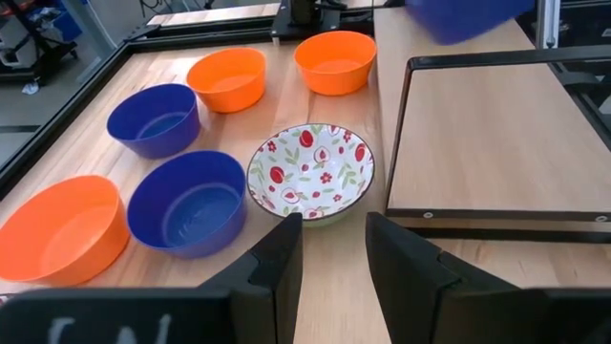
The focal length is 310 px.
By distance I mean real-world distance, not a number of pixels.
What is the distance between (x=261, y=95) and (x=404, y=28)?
0.785 feet

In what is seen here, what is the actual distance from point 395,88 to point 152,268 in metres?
0.33

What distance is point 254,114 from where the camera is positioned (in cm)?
44.7

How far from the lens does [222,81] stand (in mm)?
496

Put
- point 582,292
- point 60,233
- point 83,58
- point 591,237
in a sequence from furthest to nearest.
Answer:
point 83,58, point 60,233, point 591,237, point 582,292

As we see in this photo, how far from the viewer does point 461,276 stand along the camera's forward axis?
63 mm

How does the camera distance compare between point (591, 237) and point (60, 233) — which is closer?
point (591, 237)

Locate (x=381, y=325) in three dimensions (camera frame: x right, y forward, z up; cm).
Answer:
(5.9, 24.7, -12.0)

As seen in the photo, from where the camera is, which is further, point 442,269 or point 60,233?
point 60,233

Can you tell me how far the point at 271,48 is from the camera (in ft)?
1.86

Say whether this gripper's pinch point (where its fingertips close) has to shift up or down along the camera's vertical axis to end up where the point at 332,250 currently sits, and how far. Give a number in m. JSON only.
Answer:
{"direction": "down", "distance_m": 0.052}

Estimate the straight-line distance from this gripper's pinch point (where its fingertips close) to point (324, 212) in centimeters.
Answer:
19.8

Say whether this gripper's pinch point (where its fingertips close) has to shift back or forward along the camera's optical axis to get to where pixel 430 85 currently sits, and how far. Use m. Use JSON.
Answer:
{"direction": "forward", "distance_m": 0.074}

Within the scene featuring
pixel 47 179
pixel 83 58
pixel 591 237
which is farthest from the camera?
pixel 83 58

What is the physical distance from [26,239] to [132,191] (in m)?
0.11

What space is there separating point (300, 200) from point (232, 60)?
289mm

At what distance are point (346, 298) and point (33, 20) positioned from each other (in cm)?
366.7

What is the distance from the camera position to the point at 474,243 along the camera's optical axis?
28.1cm

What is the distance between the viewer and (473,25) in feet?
1.28

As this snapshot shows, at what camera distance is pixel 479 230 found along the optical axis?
0.944 ft

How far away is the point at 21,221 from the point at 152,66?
0.37 m

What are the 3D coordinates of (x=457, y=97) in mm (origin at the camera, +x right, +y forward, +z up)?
(99, 204, 51)

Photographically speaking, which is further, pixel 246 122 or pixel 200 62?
pixel 200 62

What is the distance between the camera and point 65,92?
2398 mm

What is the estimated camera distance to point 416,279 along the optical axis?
0.07m

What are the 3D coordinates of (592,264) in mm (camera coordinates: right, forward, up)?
(238, 256, -74)

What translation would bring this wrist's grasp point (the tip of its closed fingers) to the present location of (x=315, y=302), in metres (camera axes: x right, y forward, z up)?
(-0.004, 0.155, -0.090)
